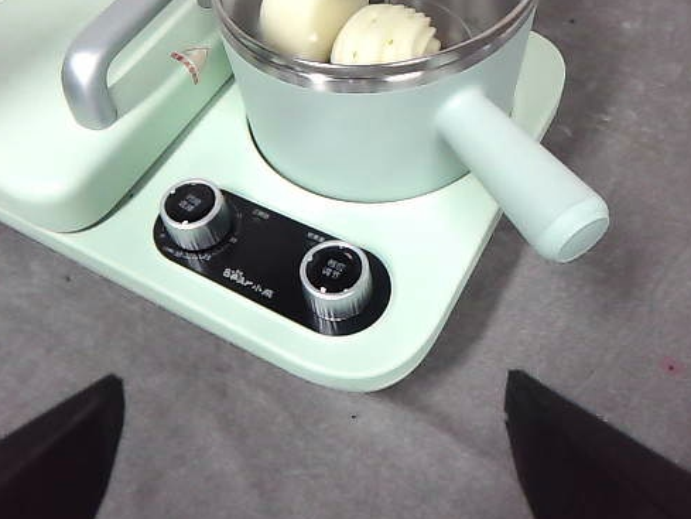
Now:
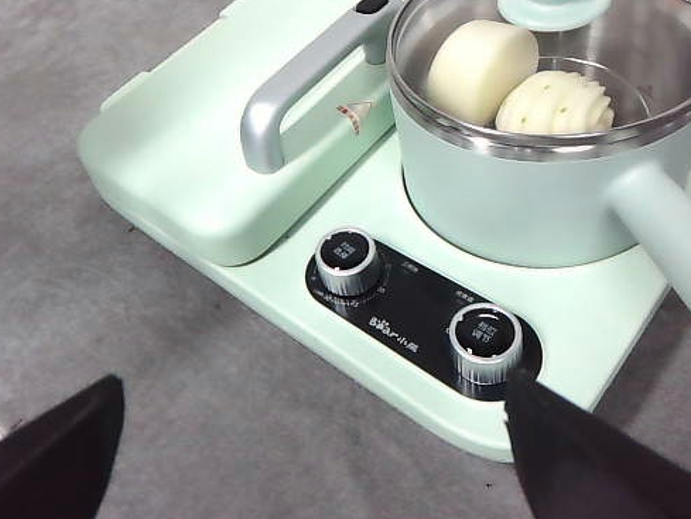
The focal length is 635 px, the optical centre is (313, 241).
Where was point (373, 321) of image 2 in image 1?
[227, 272]
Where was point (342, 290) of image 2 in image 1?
[192, 244]
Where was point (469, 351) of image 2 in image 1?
[323, 290]
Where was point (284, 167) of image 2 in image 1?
[118, 121]
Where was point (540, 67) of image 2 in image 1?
[370, 2]
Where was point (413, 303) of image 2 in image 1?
[266, 249]
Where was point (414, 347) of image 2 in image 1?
[269, 293]
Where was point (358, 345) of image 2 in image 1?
[215, 299]
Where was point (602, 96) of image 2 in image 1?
[428, 27]
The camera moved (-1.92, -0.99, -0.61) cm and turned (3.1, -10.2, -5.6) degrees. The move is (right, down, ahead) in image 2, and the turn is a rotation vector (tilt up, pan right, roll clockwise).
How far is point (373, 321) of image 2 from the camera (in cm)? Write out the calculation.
Same point in image 1: (227, 272)
Lens distortion: small
With the camera's turn undone = (227, 272) rotated by (-3.1, 10.2, 5.6) degrees = (336, 303)
Parallax in x = 336 − 373 = -37 px
Pixels from centre = 336 − 313 = 23 px
Depth = (focal length × move right − pixels from centre × move ahead) ÷ parallax = (635 × (-1.92) − 23 × (-0.61)) ÷ (-37) = (-1219.2 − (-14.03)) ÷ (-37) = -1205.17 ÷ (-37) = 32.6 cm
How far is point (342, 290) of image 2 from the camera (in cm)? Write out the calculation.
Same point in image 1: (192, 244)
Lens distortion: small
With the camera's turn undone = (192, 244) rotated by (-3.1, 10.2, 5.6) degrees = (305, 272)
Parallax in x = 305 − 342 = -37 px
Pixels from centre = 305 − 313 = -8 px
Depth = (focal length × move right − pixels from centre × move ahead) ÷ parallax = (635 × (-1.92) − (-8) × (-0.61)) ÷ (-37) = (-1219.2 − 4.88) ÷ (-37) = -1224.08 ÷ (-37) = 33.1 cm
